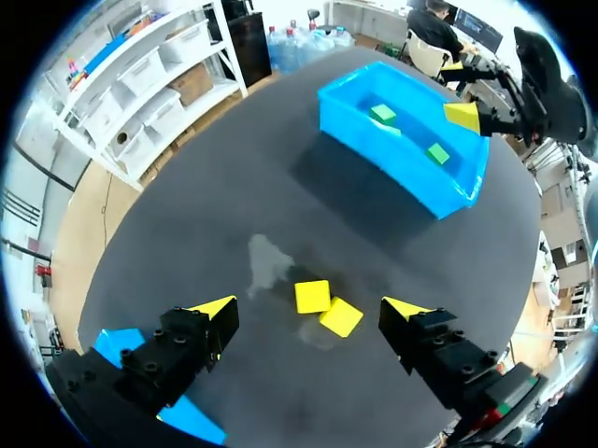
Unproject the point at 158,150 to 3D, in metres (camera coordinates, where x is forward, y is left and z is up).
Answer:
(0.979, 1.024, 0.530)

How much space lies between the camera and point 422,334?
6.4 cm

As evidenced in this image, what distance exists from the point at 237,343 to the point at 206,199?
0.625 ft

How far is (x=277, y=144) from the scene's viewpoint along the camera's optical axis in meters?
0.264

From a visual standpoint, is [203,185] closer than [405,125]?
Yes

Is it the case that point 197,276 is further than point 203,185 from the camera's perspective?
No

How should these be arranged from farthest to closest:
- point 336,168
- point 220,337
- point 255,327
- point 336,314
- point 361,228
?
point 336,168
point 361,228
point 255,327
point 336,314
point 220,337

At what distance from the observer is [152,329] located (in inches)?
7.51

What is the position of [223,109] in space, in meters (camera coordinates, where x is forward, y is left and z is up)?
(1.217, 0.650, 0.915)

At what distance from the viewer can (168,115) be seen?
2.865 feet

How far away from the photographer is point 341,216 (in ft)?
0.763

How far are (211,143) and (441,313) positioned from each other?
0.345 meters

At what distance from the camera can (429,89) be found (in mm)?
208

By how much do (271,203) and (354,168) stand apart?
0.390 feet

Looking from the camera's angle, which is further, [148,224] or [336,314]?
[148,224]

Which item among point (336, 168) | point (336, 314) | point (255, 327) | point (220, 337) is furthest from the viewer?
point (336, 168)

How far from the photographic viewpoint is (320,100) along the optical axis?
207 mm

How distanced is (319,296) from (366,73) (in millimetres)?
322

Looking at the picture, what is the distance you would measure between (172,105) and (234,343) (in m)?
1.366

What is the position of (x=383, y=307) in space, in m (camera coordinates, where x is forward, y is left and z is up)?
(0.108, -0.046, -0.049)

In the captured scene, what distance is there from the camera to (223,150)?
0.263 metres

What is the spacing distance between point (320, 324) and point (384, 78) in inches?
15.27

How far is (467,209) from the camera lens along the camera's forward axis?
234mm
